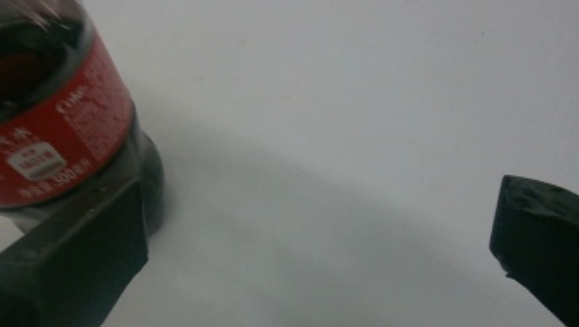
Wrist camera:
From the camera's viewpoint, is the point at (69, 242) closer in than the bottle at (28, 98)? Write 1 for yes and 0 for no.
1

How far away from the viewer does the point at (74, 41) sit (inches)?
About 4.0 inches.

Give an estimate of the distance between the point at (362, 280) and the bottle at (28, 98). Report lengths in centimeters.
roughly 14.5 centimeters

